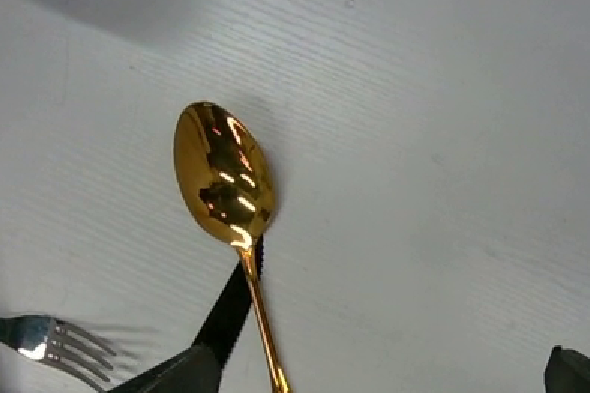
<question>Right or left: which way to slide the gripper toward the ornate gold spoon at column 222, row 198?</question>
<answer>left</answer>
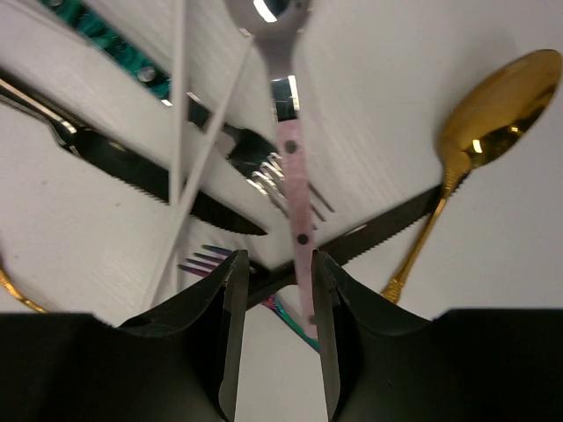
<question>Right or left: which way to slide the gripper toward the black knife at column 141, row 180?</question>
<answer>left</answer>
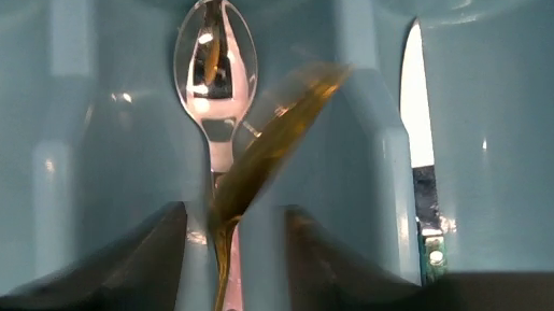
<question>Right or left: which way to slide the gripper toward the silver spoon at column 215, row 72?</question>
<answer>left</answer>
